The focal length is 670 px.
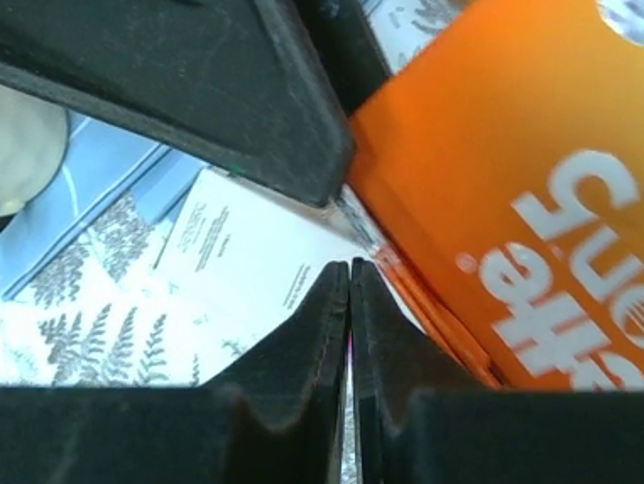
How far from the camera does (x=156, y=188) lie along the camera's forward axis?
0.362 metres

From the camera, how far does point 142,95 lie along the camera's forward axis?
4.29 inches

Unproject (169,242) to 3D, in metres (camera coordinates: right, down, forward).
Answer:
(-0.072, 0.000, 0.320)

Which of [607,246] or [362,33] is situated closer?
[607,246]

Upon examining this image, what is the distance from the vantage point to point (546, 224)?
0.101 m

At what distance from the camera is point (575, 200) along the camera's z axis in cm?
9.9

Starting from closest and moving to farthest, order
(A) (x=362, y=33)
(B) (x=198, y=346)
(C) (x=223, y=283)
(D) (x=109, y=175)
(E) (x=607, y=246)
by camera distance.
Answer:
1. (E) (x=607, y=246)
2. (A) (x=362, y=33)
3. (C) (x=223, y=283)
4. (B) (x=198, y=346)
5. (D) (x=109, y=175)

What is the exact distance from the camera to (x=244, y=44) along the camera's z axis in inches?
4.00

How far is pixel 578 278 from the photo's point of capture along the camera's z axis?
0.099 meters

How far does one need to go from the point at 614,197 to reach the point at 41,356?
1.196 feet

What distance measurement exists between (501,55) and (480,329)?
1.71 inches

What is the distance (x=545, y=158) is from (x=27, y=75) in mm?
83

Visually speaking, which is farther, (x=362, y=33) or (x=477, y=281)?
(x=362, y=33)

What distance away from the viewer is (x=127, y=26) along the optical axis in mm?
107

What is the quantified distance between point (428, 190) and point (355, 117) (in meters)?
0.018

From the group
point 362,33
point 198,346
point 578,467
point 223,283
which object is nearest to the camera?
point 578,467

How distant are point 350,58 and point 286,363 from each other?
0.071 metres

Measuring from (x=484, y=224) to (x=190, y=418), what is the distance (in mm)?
79

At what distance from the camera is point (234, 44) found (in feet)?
0.335

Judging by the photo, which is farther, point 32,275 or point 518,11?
point 32,275

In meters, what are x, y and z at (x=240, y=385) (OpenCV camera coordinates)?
(-0.010, 0.017, 0.083)

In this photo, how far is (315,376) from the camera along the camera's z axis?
0.085m

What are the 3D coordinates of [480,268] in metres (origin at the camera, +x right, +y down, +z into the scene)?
(0.025, 0.004, 0.104)
